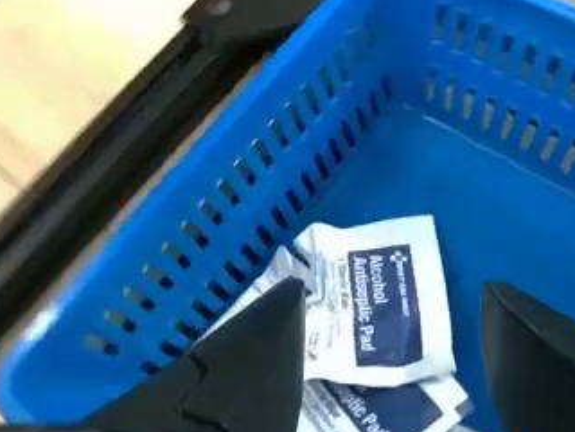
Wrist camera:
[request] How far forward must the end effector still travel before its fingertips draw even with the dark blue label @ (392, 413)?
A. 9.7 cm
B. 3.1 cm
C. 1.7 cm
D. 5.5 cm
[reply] B
